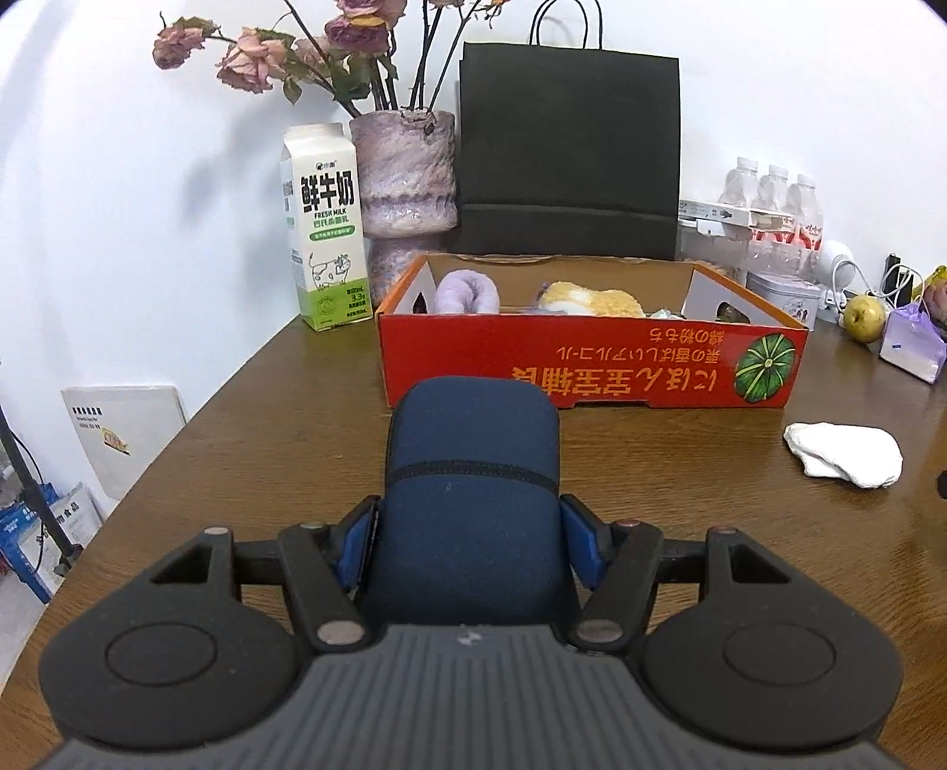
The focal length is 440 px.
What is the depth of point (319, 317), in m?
0.466
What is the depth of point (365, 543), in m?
0.120
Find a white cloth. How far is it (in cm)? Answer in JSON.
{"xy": [823, 442], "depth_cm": 22.8}
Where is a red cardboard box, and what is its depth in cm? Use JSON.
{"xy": [702, 359], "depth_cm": 28.3}
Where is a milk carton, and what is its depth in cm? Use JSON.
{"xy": [317, 164], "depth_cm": 39.5}
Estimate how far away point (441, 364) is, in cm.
29.3
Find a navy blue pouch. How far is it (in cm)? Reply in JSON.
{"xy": [468, 546], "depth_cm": 11.9}
